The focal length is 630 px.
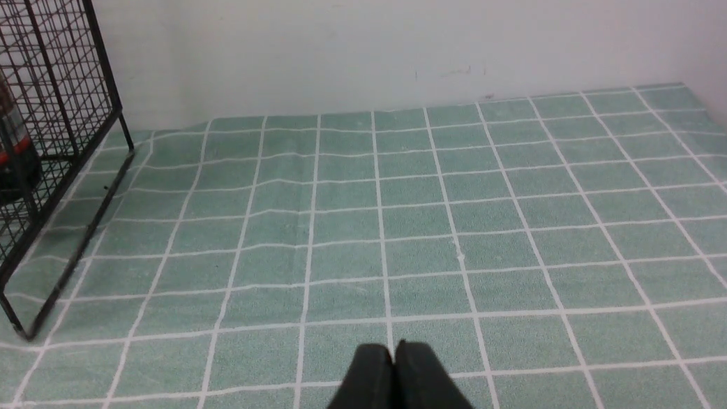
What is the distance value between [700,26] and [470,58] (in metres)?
0.202

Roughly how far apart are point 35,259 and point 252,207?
5.59 inches

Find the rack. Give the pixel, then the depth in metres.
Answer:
(38, 159), 0.424 metres

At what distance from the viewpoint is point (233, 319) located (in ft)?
1.153

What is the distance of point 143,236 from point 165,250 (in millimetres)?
25

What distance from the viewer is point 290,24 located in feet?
1.725

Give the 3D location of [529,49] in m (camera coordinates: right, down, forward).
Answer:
(0.144, -0.135, 0.558)

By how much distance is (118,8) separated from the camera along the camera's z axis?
0.506 m

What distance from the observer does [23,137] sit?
1.314 ft

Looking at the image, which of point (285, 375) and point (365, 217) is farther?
point (365, 217)

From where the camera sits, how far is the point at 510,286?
0.368 m

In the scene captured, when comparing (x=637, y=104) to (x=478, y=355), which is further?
(x=637, y=104)

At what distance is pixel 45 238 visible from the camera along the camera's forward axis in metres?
0.425

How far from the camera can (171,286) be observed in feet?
1.242

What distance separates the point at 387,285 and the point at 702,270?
0.185 metres

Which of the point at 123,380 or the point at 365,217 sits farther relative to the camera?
the point at 365,217

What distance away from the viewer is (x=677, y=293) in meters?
0.358

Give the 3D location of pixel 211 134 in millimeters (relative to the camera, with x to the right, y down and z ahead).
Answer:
(-131, -60, 544)
